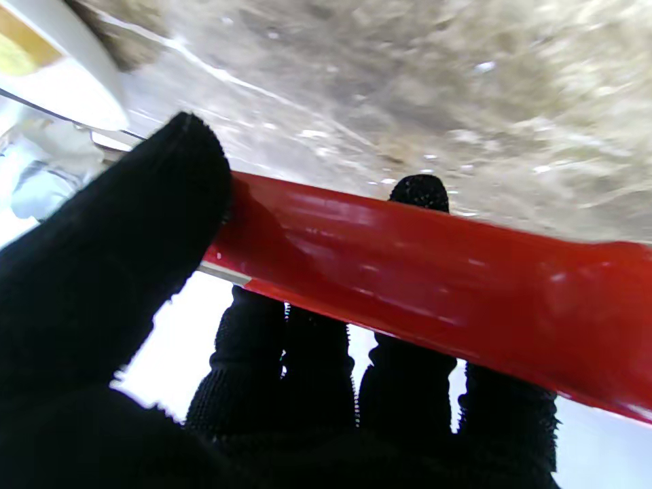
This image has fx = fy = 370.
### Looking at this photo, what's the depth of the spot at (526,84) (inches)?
6.3

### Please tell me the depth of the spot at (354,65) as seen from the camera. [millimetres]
188

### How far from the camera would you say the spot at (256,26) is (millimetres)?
186

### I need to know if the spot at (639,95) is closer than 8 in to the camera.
Yes

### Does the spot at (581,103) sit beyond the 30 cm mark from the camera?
No

